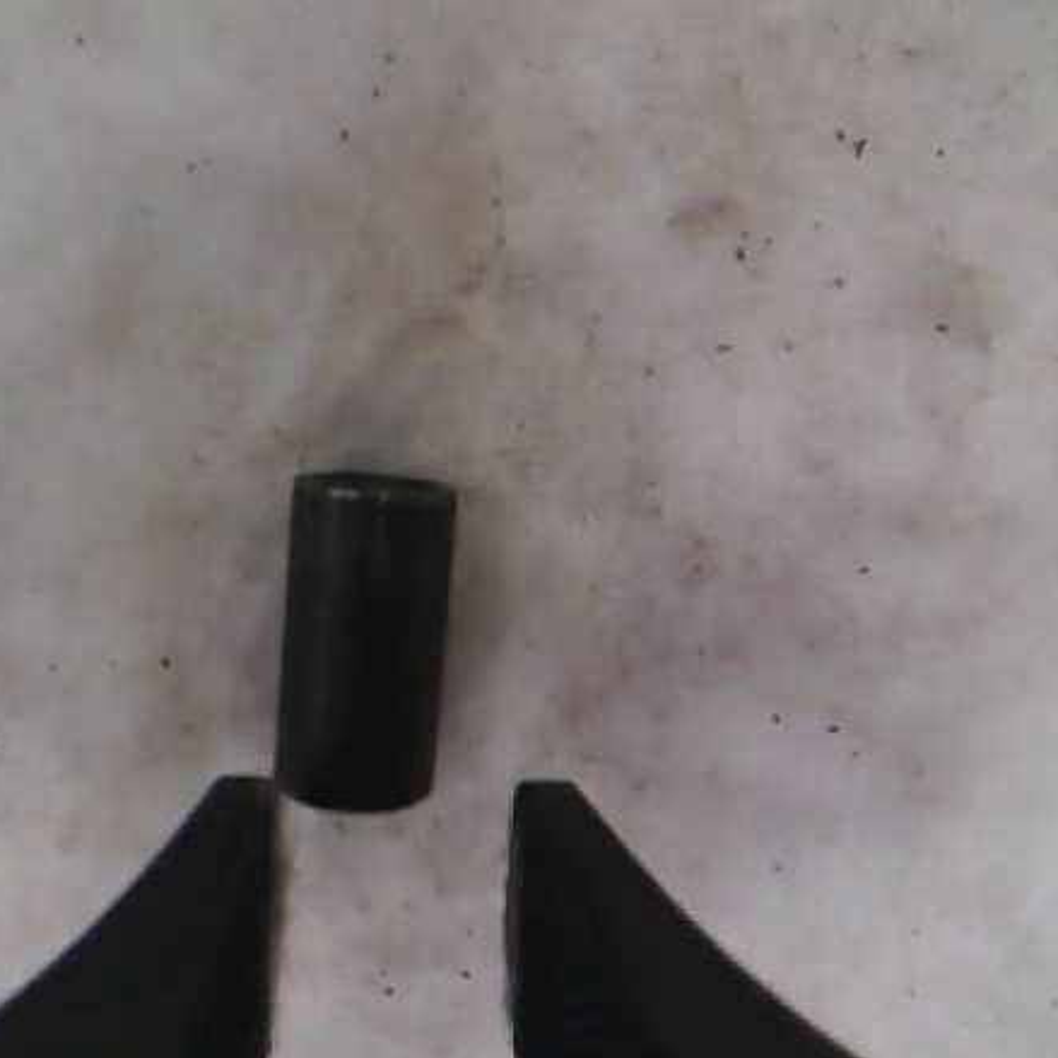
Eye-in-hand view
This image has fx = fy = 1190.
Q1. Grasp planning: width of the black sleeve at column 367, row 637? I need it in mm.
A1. 18

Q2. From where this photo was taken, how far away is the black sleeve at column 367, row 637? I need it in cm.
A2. 12.2

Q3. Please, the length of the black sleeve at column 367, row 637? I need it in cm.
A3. 3.6

